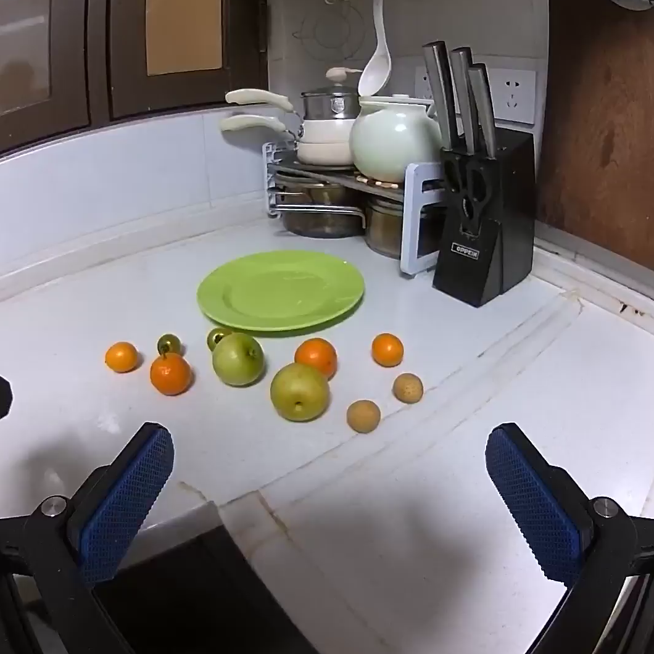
- Packing a shelf left to right in the order shown in the photo, does the black knife block at (487,242) go in after or before the green fruit at (298,389)?
A) before
B) after
- B
- Suppose a sound pulse were emitted from the camera. Which would it hit sooner, the green fruit at (298,389) or the black knife block at (487,242)?
A) the black knife block
B) the green fruit
- B
- To give the black knife block at (487,242) more sideways clearance from the green fruit at (298,389), which way should the black knife block at (487,242) be slid in the image, right or left?
A) left
B) right
- B
